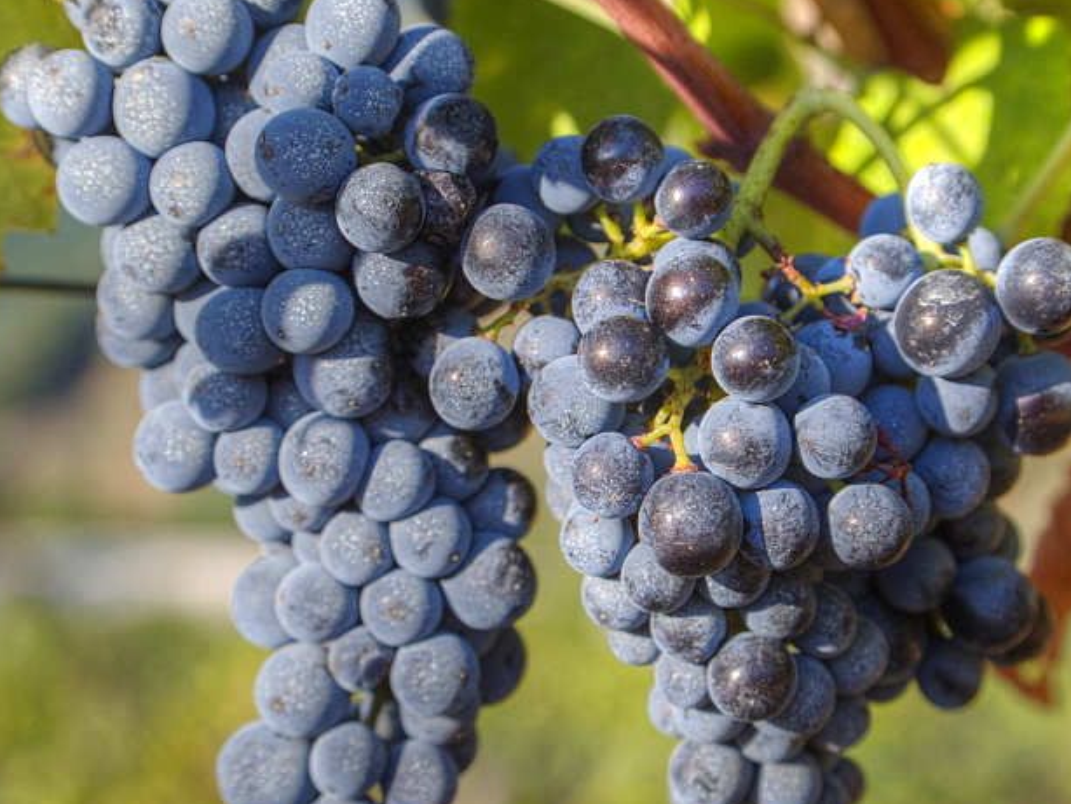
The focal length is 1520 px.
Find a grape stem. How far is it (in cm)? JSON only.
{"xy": [782, 149], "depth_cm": 20.5}
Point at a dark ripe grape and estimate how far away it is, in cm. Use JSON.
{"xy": [946, 323], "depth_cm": 19.0}
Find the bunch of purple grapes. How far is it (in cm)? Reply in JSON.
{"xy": [309, 349], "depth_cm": 20.1}
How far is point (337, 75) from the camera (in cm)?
20.2
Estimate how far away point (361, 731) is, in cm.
22.0
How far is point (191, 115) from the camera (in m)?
0.204
